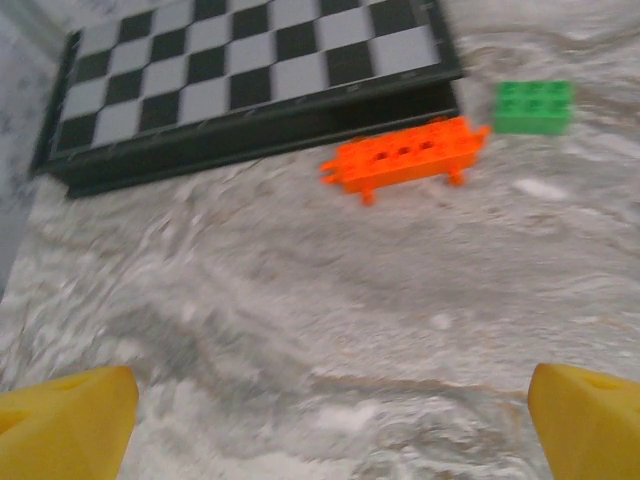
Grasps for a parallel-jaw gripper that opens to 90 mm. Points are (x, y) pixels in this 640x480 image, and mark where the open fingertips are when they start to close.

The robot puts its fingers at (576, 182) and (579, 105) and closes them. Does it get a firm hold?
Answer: No

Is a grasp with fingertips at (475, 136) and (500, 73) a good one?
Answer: No

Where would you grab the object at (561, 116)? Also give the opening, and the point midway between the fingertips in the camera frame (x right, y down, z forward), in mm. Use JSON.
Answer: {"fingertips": [[527, 75], [532, 156]], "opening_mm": 74, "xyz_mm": [150, -93, 285]}

